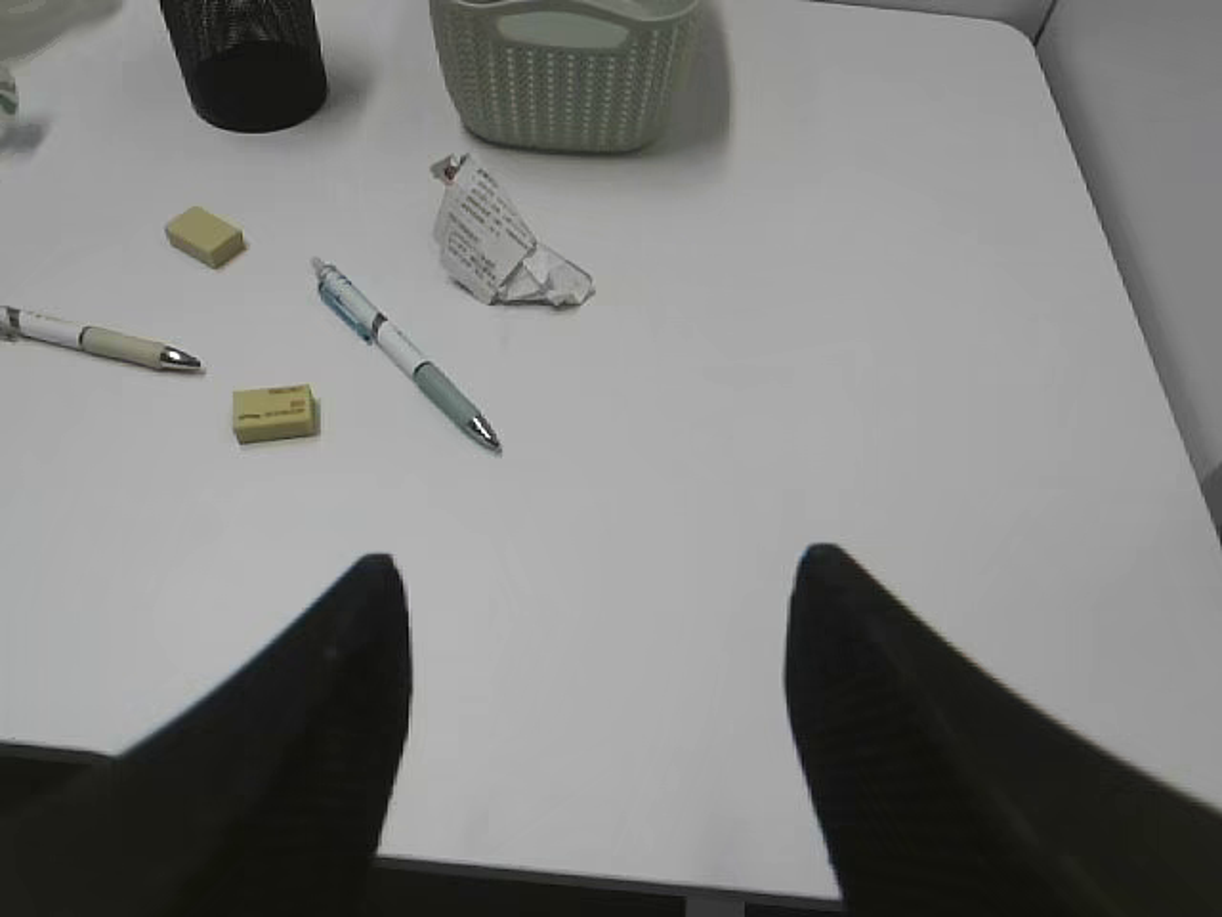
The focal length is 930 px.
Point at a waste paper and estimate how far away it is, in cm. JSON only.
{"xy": [499, 249], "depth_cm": 45.1}
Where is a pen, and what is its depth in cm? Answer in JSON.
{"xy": [405, 354], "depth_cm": 42.7}
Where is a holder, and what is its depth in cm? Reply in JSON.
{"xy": [245, 56], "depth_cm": 50.0}
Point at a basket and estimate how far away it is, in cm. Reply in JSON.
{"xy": [566, 67], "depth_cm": 48.2}
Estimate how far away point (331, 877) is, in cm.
8.9
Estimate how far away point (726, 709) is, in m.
0.344
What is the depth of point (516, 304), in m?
0.462
